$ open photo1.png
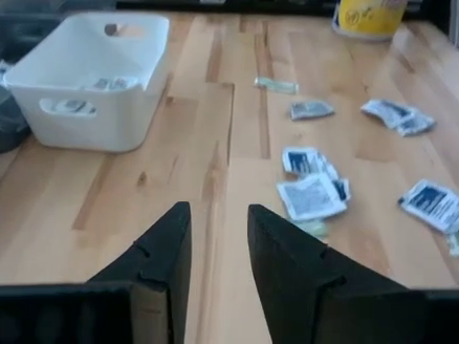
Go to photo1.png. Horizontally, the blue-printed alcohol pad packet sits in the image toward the right.
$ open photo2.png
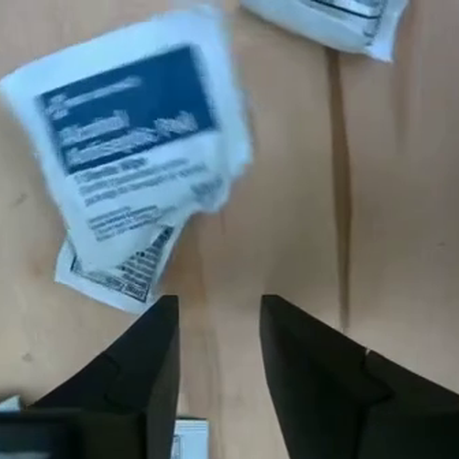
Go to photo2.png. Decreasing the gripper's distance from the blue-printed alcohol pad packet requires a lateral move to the left.
